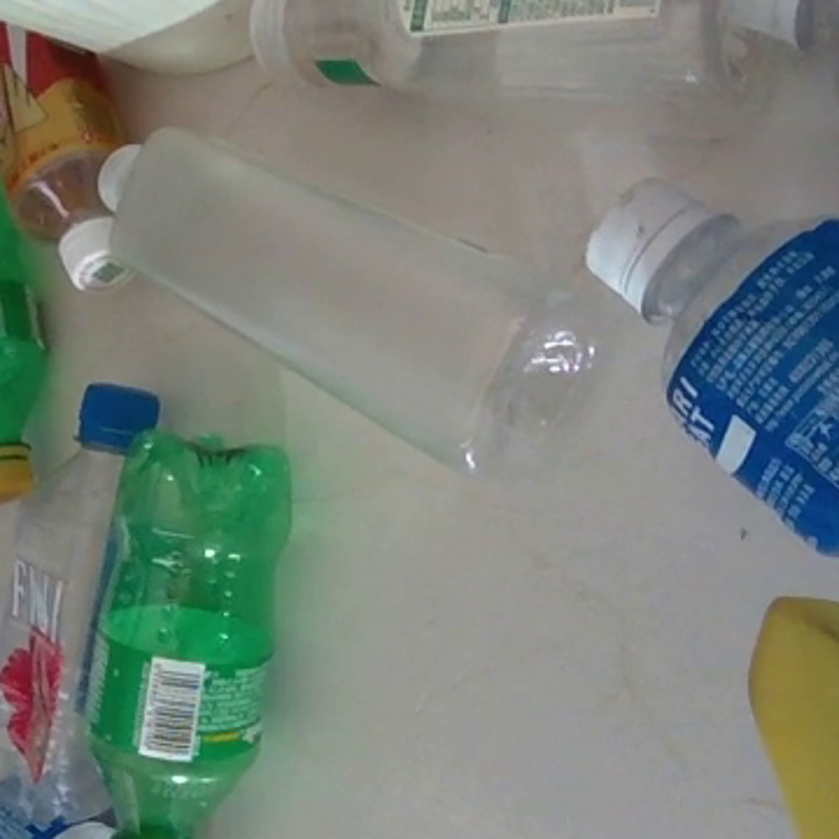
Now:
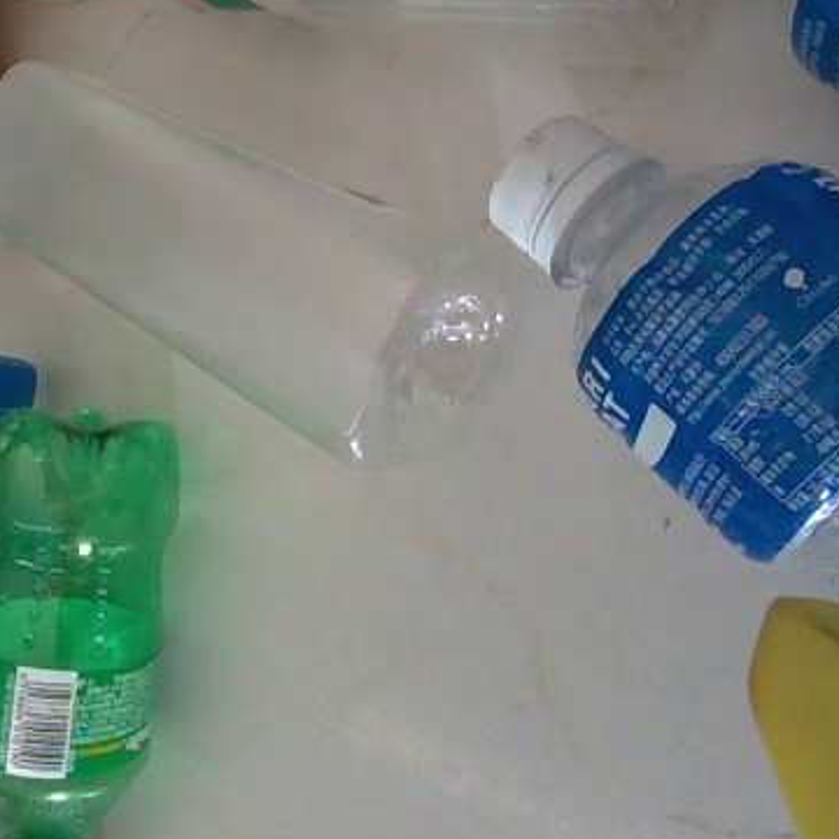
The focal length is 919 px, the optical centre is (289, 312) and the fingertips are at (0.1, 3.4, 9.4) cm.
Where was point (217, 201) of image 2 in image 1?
[343, 248]
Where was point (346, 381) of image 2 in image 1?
[461, 402]
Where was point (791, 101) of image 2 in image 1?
out of view
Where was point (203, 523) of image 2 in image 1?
[313, 538]
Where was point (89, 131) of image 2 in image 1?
[224, 187]
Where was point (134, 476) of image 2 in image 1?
[254, 492]
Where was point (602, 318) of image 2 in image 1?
[690, 344]
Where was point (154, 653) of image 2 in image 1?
[270, 653]
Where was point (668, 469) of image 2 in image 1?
[748, 473]
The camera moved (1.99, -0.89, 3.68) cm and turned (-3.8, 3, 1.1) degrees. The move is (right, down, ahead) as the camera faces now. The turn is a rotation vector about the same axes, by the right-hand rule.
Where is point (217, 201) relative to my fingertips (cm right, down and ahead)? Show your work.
Match in image 1: (343, 248)
Lens distortion: small
Corrected for the turn = (343, 248) rotated by (3.8, -3, -1.1) degrees = (293, 186)
Shift in x = 293 - 217 = 76 px
Pixels from centre = 293 - 289 = 4 px
Depth = (focal length * move right - pixels from centre * move ahead) / shift = (919 * 1.99 - 4 * 3.68) / 76 = (1828.81 - 14.72) / 76 = 1814.09 / 76 = 23.9 cm
Right of the camera = (x - centre x) * depth / focal length = (217 - 289) * 23.9 / 919 = -1.9 cm
Down from the camera = (y - centre y) * depth / focal length = (201 - 312) * 23.9 / 919 = -2.9 cm
From the fingertips = (right, down, depth) - fingertips = (-1.9, -2.9, 23.9) - (0.1, 3.4, 9.4) = (-2.0, -6.3, 14.5) cm
If I closed now, would that point be between the fingertips? no
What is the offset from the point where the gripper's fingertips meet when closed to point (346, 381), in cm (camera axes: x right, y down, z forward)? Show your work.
Match in image 1: (461, 402)
Lens distortion: small
Corrected for the turn = (461, 402) rotated by (3.8, -3, -1.1) degrees = (412, 337)
Shift in x = 412 - 346 = 66 px
Pixels from centre = 412 - 289 = 123 px
Depth = (focal length * move right - pixels from centre * move ahead) / shift = (919 * 1.99 - 123 * 3.68) / 66 = (1828.81 - 452.64) / 66 = 1376.17 / 66 = 20.9 cm
Right of the camera = (x - centre x) * depth / focal length = (346 - 289) * 20.9 / 919 = 1.3 cm
Down from the camera = (y - centre y) * depth / focal length = (381 - 312) * 20.9 / 919 = 1.6 cm
From the fingertips = (right, down, depth) - fingertips = (1.3, 1.6, 20.9) - (0.1, 3.4, 9.4) = (1.2, -1.8, 11.5) cm
If I closed now, would that point be between the fingertips? no
